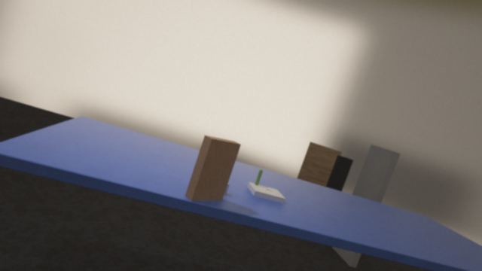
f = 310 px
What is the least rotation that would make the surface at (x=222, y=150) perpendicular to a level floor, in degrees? 0
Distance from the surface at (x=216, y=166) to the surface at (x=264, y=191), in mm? 307
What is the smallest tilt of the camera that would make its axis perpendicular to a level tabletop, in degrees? 85
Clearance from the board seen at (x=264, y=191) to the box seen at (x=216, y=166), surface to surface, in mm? 186
